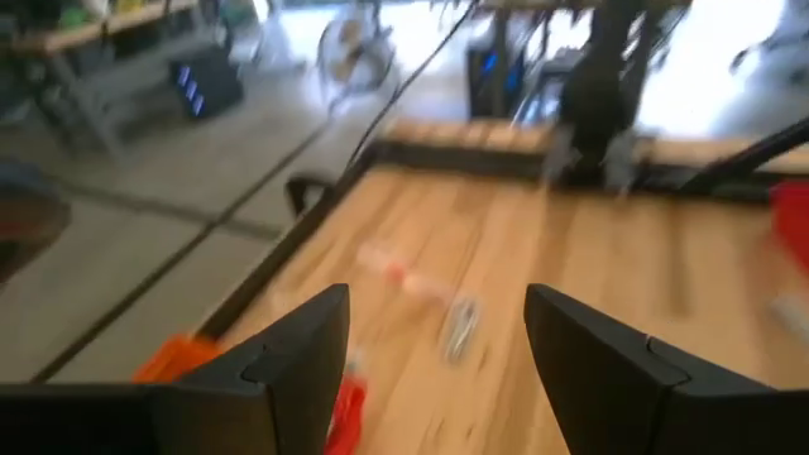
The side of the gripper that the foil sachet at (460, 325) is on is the right.
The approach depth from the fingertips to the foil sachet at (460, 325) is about 0.294 meters.
